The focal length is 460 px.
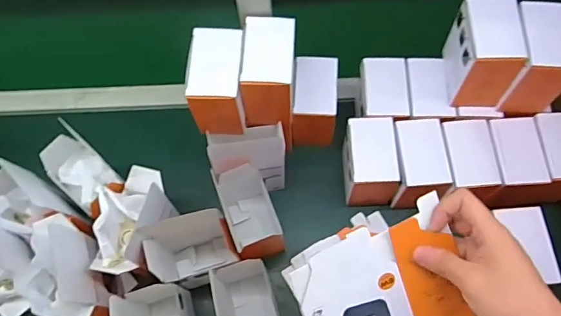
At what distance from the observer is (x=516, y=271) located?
37.1 centimetres

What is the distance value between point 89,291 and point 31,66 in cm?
82.3

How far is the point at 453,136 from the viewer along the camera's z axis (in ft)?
2.111

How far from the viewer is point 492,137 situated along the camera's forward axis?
0.638m

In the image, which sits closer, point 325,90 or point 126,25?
point 325,90

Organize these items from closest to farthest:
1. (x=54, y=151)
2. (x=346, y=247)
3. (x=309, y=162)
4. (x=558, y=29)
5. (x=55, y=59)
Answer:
(x=346, y=247) → (x=558, y=29) → (x=54, y=151) → (x=309, y=162) → (x=55, y=59)

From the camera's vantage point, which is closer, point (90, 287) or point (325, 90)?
point (90, 287)

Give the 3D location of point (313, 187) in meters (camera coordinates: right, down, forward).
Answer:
(0.055, 0.049, 0.759)

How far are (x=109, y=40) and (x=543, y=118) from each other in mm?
1036

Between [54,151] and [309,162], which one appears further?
[309,162]

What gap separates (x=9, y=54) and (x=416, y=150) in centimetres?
102.6

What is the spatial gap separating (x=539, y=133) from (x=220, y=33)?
17.96 inches

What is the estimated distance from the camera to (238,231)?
0.697 m

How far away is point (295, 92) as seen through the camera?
2.243ft

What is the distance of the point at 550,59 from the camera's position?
1.814 feet

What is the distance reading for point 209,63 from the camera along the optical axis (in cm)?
56.8

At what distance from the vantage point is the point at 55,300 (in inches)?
21.44

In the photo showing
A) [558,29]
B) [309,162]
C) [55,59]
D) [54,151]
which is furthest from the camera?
[55,59]

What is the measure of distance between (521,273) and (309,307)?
0.177 meters

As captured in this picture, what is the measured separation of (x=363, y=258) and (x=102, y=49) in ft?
3.456

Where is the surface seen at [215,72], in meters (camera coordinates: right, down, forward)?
(-0.080, -0.104, 0.564)

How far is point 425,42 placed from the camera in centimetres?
91.1

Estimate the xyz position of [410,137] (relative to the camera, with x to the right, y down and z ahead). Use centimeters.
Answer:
(18.1, -2.9, 64.2)
